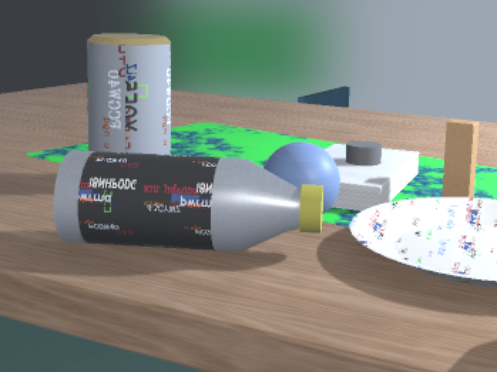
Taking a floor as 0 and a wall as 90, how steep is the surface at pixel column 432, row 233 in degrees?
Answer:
roughly 1 deg
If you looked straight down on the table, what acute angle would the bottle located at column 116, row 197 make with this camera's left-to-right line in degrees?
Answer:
roughly 8 deg
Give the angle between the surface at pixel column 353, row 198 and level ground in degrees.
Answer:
roughly 90 deg
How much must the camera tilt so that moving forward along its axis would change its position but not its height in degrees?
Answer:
roughly 14 deg
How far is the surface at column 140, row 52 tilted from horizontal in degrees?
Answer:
roughly 89 deg
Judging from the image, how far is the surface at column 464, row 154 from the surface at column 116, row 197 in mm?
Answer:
roughly 275 mm
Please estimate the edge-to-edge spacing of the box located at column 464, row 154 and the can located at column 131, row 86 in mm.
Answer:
roughly 223 mm
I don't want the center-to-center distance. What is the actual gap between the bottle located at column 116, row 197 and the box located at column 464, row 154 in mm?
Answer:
roughly 149 mm
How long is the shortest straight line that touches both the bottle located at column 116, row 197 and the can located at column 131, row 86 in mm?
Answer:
roughly 91 mm
